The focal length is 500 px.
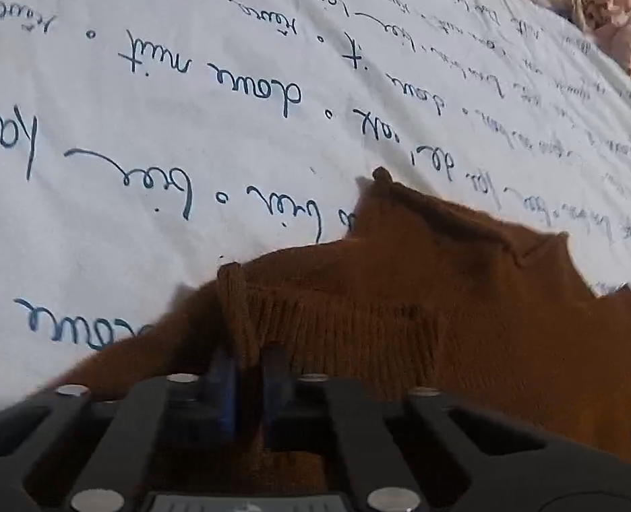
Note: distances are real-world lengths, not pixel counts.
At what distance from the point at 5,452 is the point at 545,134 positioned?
0.45 metres

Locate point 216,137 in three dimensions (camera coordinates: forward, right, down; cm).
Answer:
(20.8, -4.2, -5.0)

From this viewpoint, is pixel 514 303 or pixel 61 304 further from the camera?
pixel 514 303

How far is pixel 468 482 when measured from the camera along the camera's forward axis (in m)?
0.07

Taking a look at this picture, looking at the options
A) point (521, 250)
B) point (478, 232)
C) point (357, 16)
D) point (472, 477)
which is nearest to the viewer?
point (472, 477)

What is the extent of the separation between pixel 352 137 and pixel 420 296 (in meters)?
0.09

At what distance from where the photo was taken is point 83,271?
0.15 metres

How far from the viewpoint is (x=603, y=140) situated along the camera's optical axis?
49.3 cm

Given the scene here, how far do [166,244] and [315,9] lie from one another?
0.21m

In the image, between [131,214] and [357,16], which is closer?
[131,214]

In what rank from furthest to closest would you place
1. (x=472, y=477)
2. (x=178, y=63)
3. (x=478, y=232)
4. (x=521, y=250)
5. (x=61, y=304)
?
(x=521, y=250) > (x=478, y=232) > (x=178, y=63) > (x=61, y=304) > (x=472, y=477)

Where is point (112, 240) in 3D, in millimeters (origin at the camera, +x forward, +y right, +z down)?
(163, -69, -5)

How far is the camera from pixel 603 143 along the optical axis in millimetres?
488

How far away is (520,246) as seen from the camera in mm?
288

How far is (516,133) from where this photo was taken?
1.251ft

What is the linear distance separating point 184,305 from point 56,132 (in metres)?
0.08

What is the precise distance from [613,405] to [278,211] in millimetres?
213

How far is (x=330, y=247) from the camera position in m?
0.20

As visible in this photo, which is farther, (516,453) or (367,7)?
(367,7)

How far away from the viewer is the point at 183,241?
178 millimetres

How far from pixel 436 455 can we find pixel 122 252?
0.13 metres

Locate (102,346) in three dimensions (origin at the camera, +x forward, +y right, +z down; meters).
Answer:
(0.144, -0.065, 0.029)

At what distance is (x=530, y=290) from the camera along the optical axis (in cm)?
26.7
